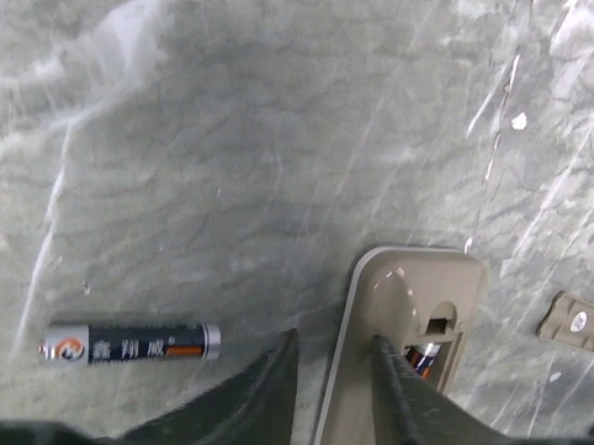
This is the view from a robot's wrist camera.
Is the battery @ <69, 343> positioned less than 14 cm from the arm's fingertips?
Yes
